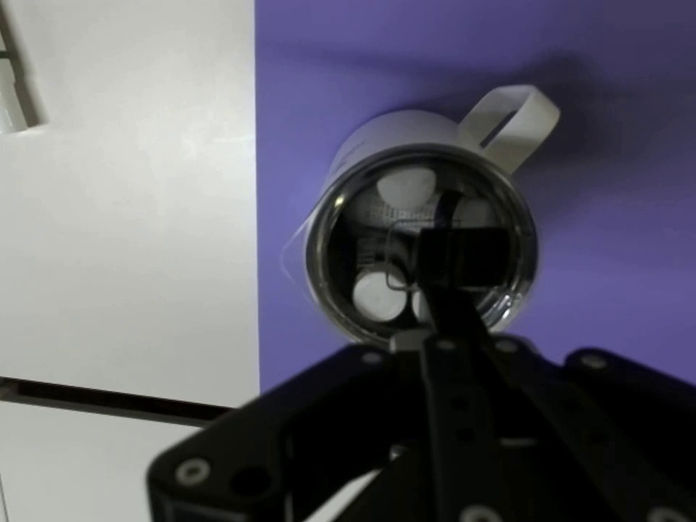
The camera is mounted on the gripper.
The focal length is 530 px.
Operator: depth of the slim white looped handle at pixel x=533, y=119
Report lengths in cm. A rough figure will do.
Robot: 19 cm
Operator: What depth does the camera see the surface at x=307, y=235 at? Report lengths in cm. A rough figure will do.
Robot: 19 cm
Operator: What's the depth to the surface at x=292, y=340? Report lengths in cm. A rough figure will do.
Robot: 32 cm
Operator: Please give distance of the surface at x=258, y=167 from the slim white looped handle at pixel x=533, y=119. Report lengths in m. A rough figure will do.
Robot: 0.15 m
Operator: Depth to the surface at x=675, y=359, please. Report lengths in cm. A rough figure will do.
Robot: 31 cm
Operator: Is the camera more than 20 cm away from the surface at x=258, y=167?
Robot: yep
